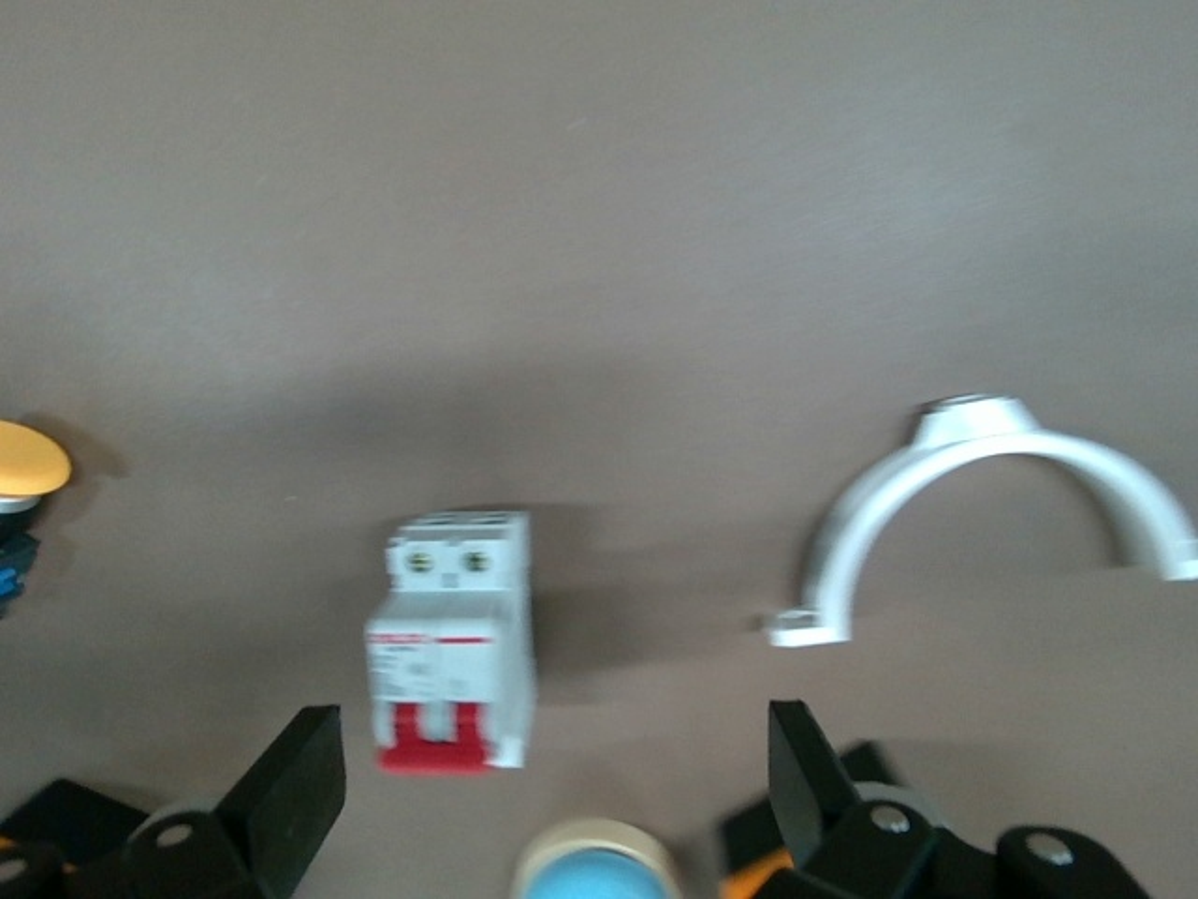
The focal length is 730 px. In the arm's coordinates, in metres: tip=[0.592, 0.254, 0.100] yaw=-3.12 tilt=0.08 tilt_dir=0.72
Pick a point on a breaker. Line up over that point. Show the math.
Breaker: at (452, 632)
Where the gripper would land: (588, 570)
Gap right in the image ~ -0.035 m
Gap up in the image ~ 0.002 m
Image right, in the arm's axes = (cos(yaw), sin(yaw)) = (cos(-3.12), sin(-3.12)) = (-1.000, -0.022)
Image up, in the arm's axes = (-sin(yaw), cos(yaw)) = (0.022, -1.000)
Move = gap right * image right + gap up * image up = -0.035 * (-1.000, -0.022) + 0.002 * (0.022, -1.000) = (0.035, -0.001) m
Goal = tip + move = (0.592, 0.254) + (0.035, -0.001) = (0.627, 0.253) m
Length of the move = sqrt(0.035**2 + (-0.001)**2) = 0.035 m
Lined up before moving (within 0.02 m)? 0.035 >= 0.02, so no
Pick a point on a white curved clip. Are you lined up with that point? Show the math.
White curved clip: at (963, 429)
Where the gripper would land: (588, 570)
Gap right in the image ~ 0.123 m
Gap up in the image ~ 0.053 m
Image right, in the arm's axes = (cos(yaw), sin(yaw)) = (cos(-3.12), sin(-3.12)) = (-1.000, -0.022)
Image up, in the arm's axes = (-sin(yaw), cos(yaw)) = (0.022, -1.000)
Move = gap right * image right + gap up * image up = 0.123 * (-1.000, -0.022) + 0.053 * (0.022, -1.000) = (-0.122, -0.056) m
Goal = tip + move = (0.592, 0.254) + (-0.122, -0.056) = (0.470, 0.198) m
Length of the move = sqrt((-0.122)**2 + (-0.056)**2) = 0.134 m
Lined up (within 0.02 m)? 0.134 >= 0.02, so no
